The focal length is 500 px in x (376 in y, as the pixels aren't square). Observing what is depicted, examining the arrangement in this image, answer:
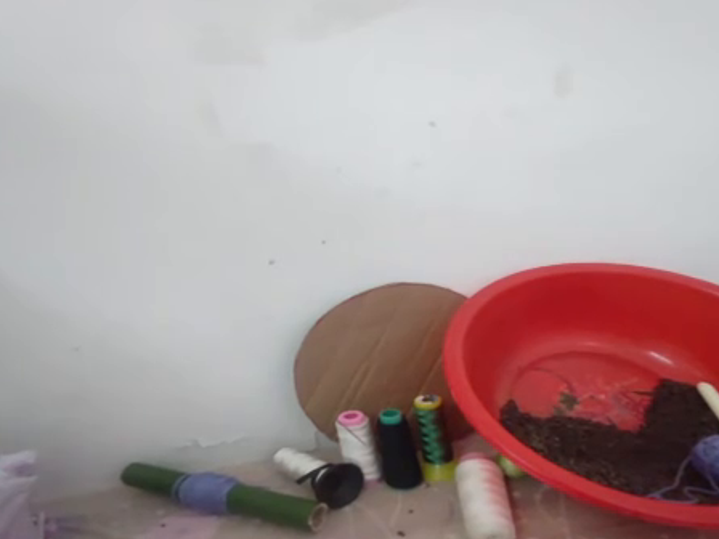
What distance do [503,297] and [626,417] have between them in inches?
9.50

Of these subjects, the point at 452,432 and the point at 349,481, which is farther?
the point at 452,432

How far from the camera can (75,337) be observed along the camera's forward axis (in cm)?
56.3

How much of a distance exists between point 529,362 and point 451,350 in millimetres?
163

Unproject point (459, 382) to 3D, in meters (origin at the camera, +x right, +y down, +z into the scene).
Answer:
(0.101, 0.151, 0.488)

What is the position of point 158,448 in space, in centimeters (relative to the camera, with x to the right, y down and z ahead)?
(-25.3, 30.1, 60.1)

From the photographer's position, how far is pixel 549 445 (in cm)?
52.9

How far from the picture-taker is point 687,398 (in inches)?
23.12

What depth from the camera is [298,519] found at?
19.43 inches

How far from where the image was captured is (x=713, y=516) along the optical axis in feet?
1.21

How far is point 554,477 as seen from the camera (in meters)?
0.39

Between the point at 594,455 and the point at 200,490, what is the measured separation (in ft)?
1.43

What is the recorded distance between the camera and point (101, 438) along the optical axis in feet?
1.92

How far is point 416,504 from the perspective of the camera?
504 mm

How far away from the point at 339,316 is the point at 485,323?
0.17m

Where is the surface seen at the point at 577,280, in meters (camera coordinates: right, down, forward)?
(0.245, 0.019, 0.568)

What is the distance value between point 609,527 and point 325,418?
0.32 metres

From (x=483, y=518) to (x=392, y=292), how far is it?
0.33 metres

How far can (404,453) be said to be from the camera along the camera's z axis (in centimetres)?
54.1
